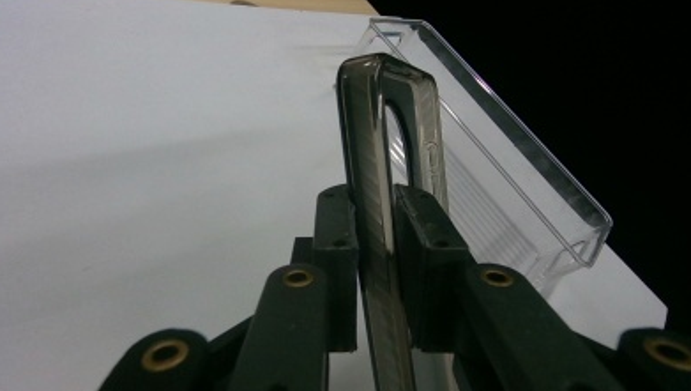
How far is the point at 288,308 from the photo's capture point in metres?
0.063

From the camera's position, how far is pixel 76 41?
0.252 m

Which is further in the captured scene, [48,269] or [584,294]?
[584,294]

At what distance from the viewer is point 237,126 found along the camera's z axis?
0.927 ft

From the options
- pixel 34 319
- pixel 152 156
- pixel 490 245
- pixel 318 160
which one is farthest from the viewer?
pixel 490 245

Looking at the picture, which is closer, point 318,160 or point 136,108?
point 136,108

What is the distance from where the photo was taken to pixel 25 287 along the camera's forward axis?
165mm

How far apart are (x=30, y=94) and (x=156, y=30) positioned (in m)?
0.113

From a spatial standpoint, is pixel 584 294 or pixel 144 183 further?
pixel 584 294

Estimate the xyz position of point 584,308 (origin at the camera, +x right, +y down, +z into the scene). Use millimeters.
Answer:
(229, 109, 370)

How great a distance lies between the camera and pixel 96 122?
0.226 metres

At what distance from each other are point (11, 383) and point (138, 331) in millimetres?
46

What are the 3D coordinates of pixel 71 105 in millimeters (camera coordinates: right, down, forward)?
(-163, -54, 224)

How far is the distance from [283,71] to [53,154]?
200mm

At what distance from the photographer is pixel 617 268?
45.4 centimetres

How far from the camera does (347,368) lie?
0.723 feet

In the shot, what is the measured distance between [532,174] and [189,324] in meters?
0.313

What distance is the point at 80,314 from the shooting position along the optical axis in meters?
0.170

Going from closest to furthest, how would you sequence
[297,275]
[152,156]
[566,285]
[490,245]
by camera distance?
[297,275] → [152,156] → [490,245] → [566,285]

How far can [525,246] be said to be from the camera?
37.0cm

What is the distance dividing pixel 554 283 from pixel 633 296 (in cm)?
14.5

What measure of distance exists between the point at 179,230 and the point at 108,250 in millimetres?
36

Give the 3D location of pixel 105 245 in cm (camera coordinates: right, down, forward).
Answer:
(-12.1, 2.5, 19.1)
